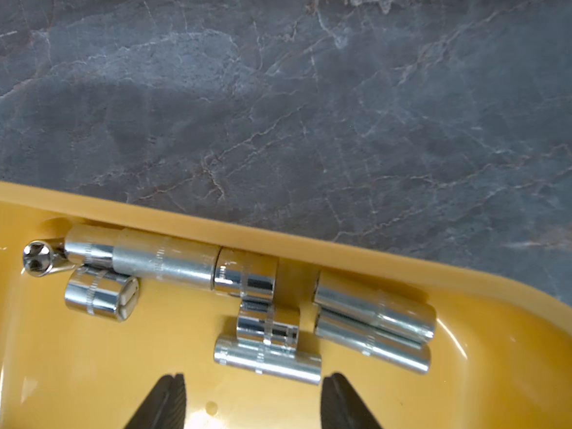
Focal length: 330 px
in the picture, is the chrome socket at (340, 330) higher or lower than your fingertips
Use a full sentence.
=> The chrome socket at (340, 330) is higher in the picture.
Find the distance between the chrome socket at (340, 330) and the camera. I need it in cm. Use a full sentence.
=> The chrome socket at (340, 330) appears at a camera distance of 13.4 centimetres.
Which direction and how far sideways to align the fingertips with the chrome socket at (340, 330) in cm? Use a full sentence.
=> The horizontal offset in the image from the tool tip to the chrome socket at (340, 330) is 3.6 centimetres to the right.
